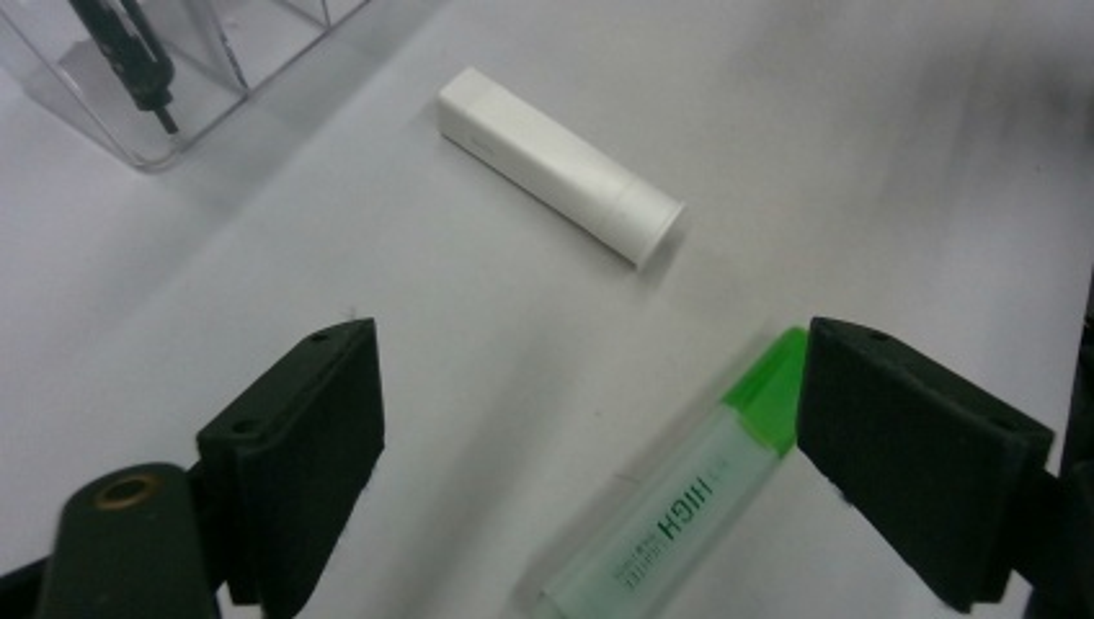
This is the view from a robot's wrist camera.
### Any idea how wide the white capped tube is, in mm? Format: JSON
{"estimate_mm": 24}

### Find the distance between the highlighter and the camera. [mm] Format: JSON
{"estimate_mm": 151}

